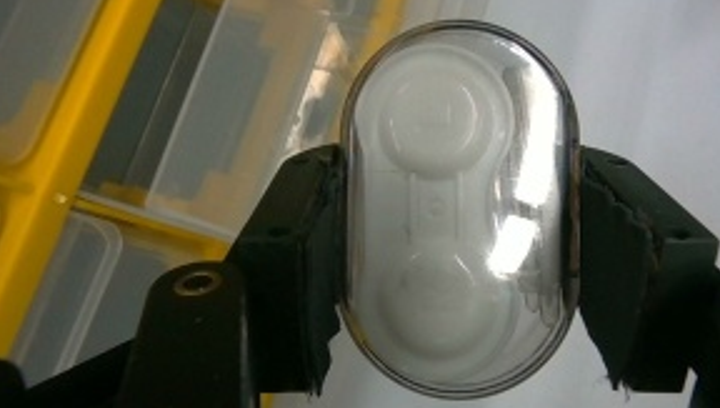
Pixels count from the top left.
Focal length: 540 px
For this image, determine the depth of the surface at <683, 264>. Measure in millimetres. Number only.
61
Is it the case that the surface at <471, 148> is closer to the camera than the surface at <96, 46>? Return a boolean.
True
What is the depth value of the surface at <406, 221>? Measure in millimetres. Number only.
83
What's the depth to the surface at <638, 1>? Measure in millimetres. Number only.
338
Calculate the distance from the surface at <471, 148> to the surface at <61, 8>. Measure in millimetres. Number only.
134
Work out how far the surface at <61, 8> is from the camera's viewpoint. Measure in millimetres. Number only.
157
